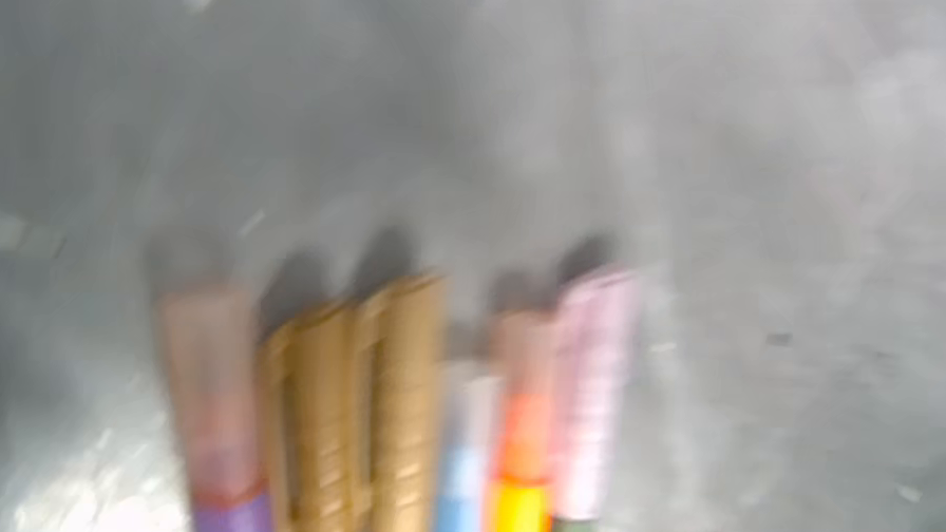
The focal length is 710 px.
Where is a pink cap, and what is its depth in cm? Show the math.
Position in the image: (598, 305)
Opposite edges: (584, 520), (598, 269)
Size in pixels = sqrt((598 - 584)^2 + (520 - 269)^2) = 251 px
Actual size: about 5.8 cm
Depth = focal length * actual size / size in pixels = 710 * 5.8 / 251 = 16.4 cm
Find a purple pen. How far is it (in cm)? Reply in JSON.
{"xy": [204, 318], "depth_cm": 13.2}
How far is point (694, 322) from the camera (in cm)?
19.7
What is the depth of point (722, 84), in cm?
18.7
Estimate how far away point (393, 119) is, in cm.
14.7
